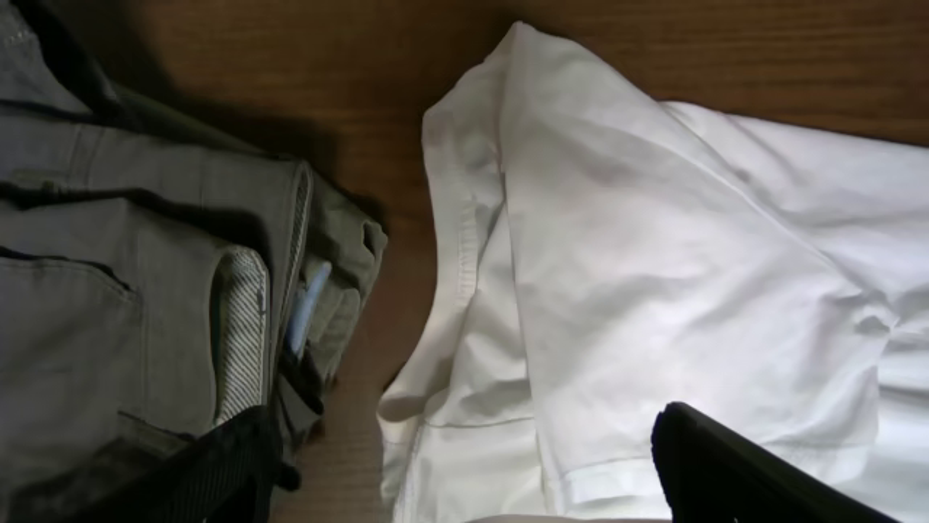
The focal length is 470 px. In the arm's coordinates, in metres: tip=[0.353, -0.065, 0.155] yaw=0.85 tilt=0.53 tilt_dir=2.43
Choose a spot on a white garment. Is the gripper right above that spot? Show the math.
White garment: pixel (682, 241)
Going straight down, the gripper lands at: (467, 346)
Gap right in the image ≈ 0.112 m
Gap up in the image ≈ 0.057 m
Image right, in the arm's axes = (cos(yaw), sin(yaw)) = (cos(0.85), sin(0.85)) = (0.660, 0.751)
Image up, in the arm's axes = (-sin(yaw), cos(yaw)) = (-0.751, 0.660)
Move = gap right · image right + gap up · image up = 0.112 · (0.660, 0.751) + 0.057 · (-0.751, 0.660) = (0.031, 0.122) m
Goal = tip + move = (0.353, -0.065) + (0.031, 0.122) = (0.384, 0.057) m
Distance to move = √(0.031² + 0.122²) = 0.126 m
Lined up (within 0.02 m)? 0.126 ≥ 0.02, so no
